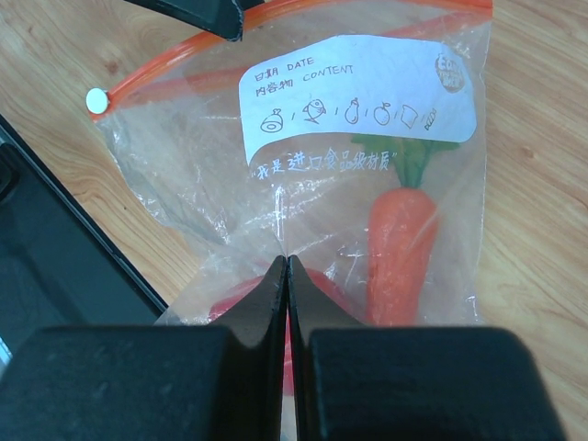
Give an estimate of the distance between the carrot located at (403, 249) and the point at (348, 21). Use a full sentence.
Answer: The actual distance between the carrot located at (403, 249) and the point at (348, 21) is close to 19.7 centimetres.
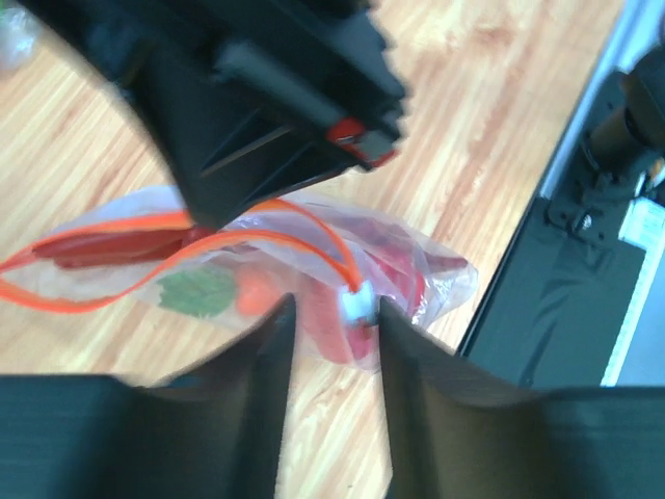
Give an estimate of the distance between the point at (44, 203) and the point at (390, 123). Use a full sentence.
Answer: The actual distance between the point at (44, 203) and the point at (390, 123) is close to 40.8 centimetres.
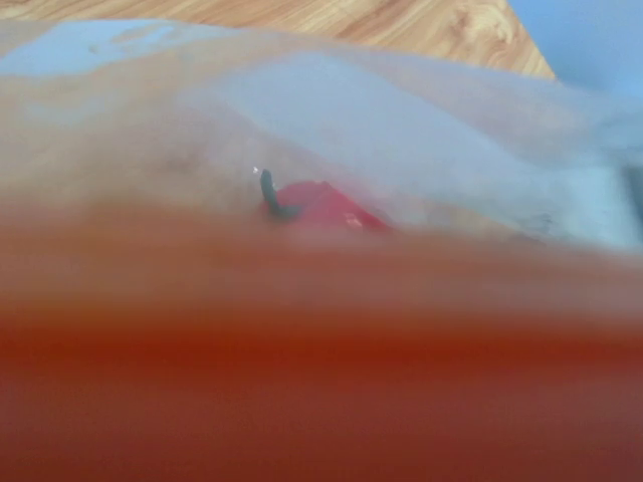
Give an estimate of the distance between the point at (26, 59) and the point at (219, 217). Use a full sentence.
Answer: The actual distance between the point at (26, 59) and the point at (219, 217) is close to 10.4 centimetres.
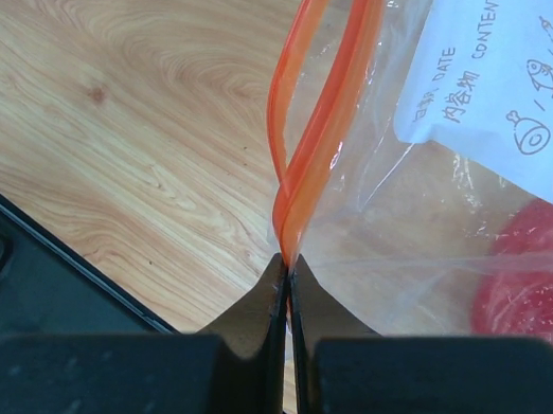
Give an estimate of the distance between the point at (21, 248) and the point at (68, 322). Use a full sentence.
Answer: The actual distance between the point at (21, 248) and the point at (68, 322) is close to 7.7 centimetres.
